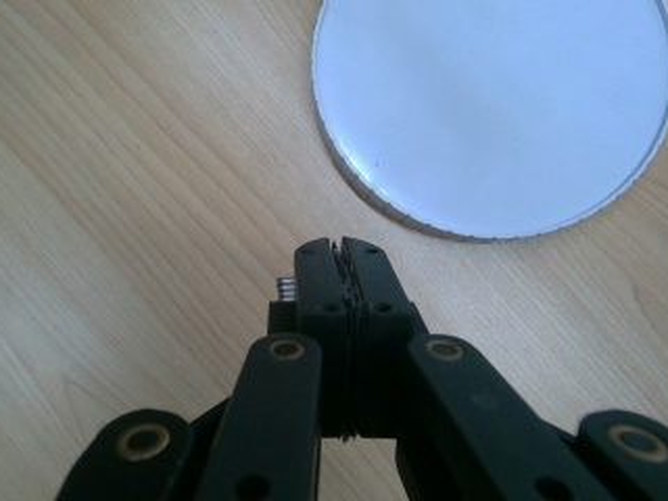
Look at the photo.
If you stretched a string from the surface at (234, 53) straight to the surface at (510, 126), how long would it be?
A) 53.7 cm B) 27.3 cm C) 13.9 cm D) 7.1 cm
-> C
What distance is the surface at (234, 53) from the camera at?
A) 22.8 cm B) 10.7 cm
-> A
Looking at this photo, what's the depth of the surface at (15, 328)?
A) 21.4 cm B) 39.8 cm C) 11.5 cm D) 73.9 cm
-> A
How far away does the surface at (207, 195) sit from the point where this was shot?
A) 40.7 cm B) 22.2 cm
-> B
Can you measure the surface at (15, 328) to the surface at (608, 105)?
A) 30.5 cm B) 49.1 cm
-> A
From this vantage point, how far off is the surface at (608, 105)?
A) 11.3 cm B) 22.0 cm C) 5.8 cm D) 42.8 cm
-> B
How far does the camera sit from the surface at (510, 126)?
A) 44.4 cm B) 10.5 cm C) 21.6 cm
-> C
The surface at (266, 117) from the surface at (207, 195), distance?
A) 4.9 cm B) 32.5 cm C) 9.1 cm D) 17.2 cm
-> A
